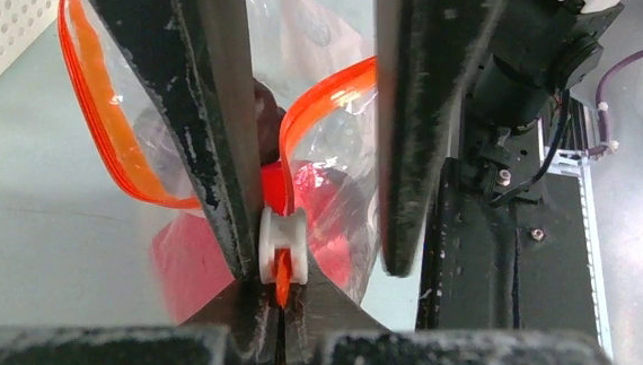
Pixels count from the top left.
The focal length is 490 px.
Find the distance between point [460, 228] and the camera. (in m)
Estimated at 0.41 metres.

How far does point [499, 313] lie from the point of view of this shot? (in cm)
Approximately 37 centimetres.

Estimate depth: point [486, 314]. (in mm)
Looks like 372 millimetres.

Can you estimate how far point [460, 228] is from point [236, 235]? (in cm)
They're about 34 centimetres apart.

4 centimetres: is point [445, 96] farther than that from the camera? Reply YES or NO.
YES

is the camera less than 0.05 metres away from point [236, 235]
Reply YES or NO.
NO

